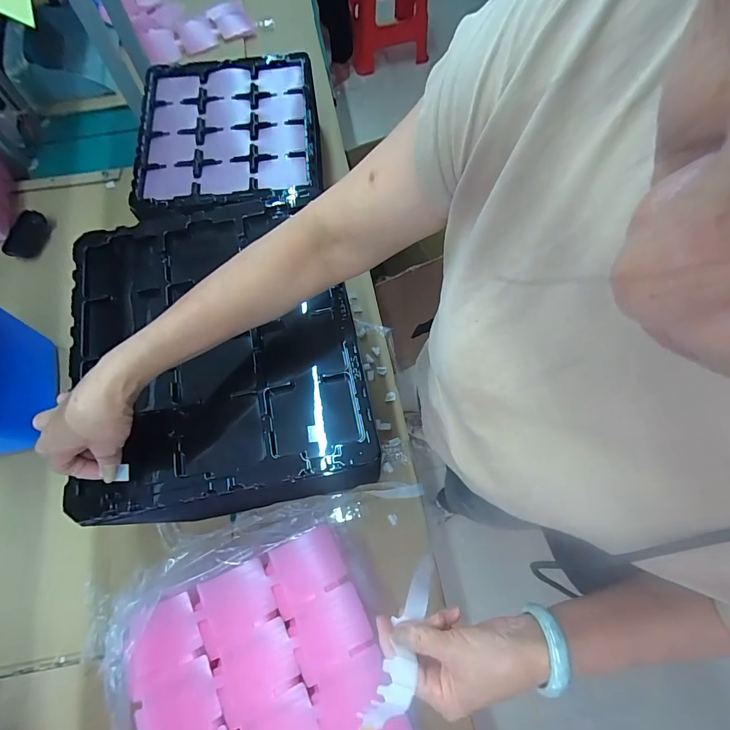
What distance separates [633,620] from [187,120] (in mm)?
1027

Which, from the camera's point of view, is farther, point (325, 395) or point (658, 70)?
point (325, 395)

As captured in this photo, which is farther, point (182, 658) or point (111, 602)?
point (111, 602)

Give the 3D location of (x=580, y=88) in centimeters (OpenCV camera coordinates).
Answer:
(10.6, -13.4, 19.9)

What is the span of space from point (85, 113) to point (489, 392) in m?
1.279

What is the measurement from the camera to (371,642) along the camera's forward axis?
468 mm

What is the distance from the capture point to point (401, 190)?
30.0 cm

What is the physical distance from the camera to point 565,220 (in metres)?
0.221

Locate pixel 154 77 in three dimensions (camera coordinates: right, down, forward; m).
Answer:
(-0.444, -0.601, 0.839)

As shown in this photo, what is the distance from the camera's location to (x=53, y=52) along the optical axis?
1.037 meters

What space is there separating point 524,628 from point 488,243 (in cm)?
31.6

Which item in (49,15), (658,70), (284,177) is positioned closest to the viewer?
(658,70)

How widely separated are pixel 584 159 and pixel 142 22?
155.5 cm

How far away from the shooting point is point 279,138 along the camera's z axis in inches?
29.85

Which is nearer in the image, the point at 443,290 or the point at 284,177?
the point at 443,290

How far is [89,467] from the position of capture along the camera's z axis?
0.375 metres

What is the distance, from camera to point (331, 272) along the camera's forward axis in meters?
0.389

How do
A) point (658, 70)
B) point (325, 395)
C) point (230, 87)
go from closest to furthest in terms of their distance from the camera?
point (658, 70) → point (325, 395) → point (230, 87)

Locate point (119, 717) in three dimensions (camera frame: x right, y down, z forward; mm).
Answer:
(-313, 452, 448)

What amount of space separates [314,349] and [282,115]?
1.778 feet

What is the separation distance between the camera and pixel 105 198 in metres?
0.917

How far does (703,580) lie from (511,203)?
265 millimetres

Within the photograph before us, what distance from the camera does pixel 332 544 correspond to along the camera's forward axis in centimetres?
51.2
